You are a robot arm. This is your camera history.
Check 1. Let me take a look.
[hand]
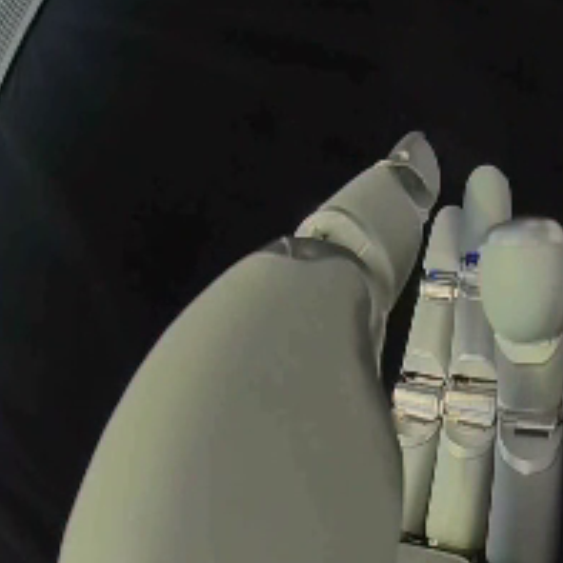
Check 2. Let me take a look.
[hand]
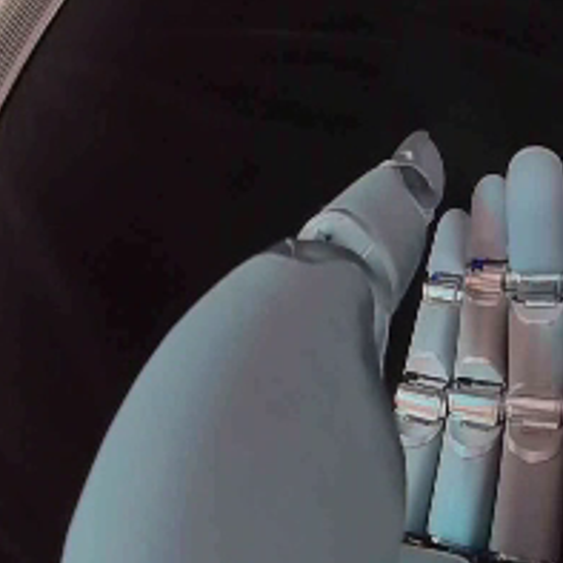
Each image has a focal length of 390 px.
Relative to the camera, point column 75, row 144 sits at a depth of 36.0 inches.
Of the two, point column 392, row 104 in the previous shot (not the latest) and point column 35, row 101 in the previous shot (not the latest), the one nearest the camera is point column 392, row 104 in the previous shot (not the latest).
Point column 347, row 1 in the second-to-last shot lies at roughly 28.3 inches from the camera.
